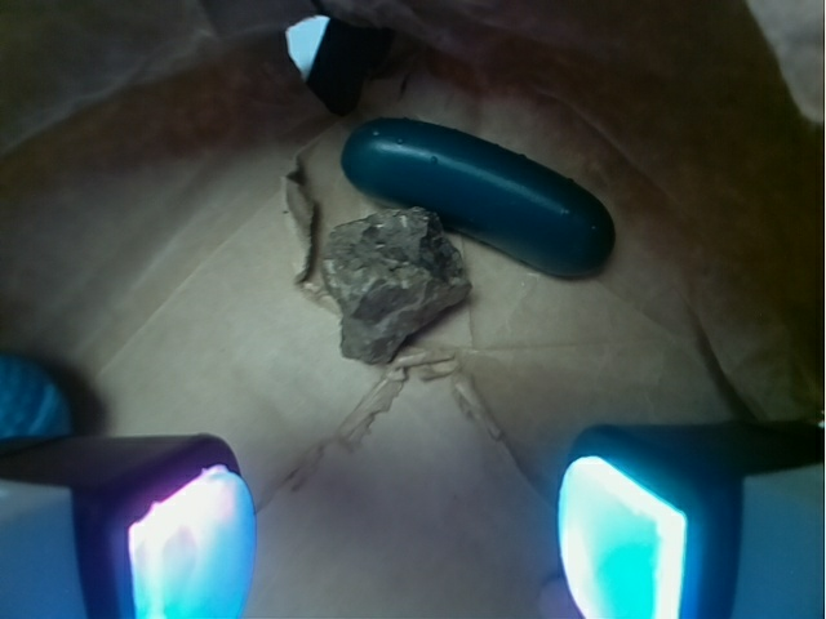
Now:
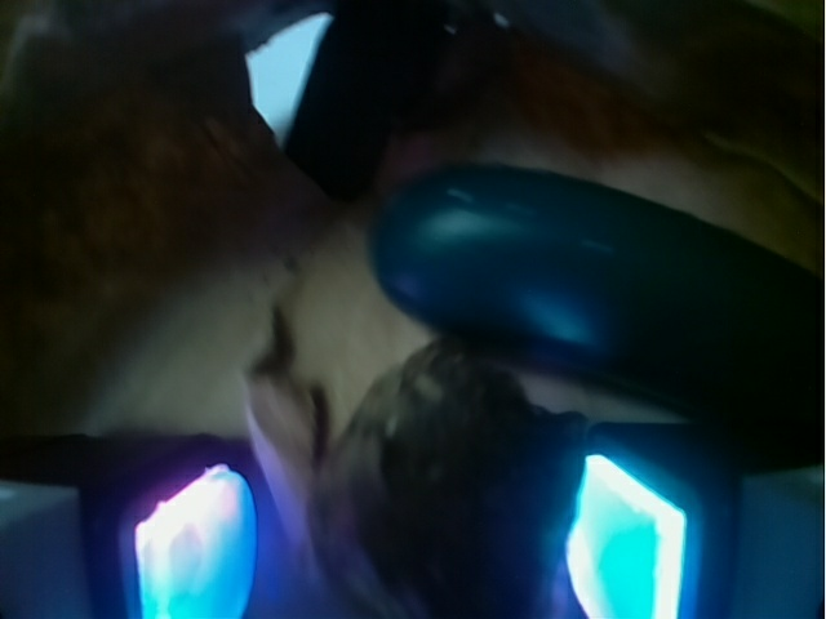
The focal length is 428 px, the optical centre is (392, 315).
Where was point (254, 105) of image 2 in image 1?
[290, 55]
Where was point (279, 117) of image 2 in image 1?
[304, 64]
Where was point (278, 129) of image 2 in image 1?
[303, 70]
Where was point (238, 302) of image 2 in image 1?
[275, 169]
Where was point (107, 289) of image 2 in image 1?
[204, 154]
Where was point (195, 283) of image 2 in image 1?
[252, 156]
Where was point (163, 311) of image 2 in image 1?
[233, 170]
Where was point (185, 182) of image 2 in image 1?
[249, 97]
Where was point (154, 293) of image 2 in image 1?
[229, 159]
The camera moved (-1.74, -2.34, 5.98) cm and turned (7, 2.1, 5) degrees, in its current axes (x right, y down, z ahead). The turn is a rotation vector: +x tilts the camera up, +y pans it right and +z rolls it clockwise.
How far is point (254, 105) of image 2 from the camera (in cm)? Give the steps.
In image 1: (290, 55)
Lens distortion: too large to triangulate
Depth by eye ≈ 7.1 cm
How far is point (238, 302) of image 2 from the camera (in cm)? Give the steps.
In image 1: (275, 169)
Lens distortion: small
Corrected for the turn = (275, 169) rotated by (-7, -2.1, -5) degrees = (252, 235)
Parallax in y = 235 - 302 = -67 px
Pixels from centre = 235 - 315 = -80 px
Depth = (focal length × move down - pixels from centre × move ahead) / parallax = (428 × (-2.34) - (-80) × 5.98) / (-67) = (-1001.52 - (-478.4)) / (-67) = -523.12 / (-67) = 7.8 cm
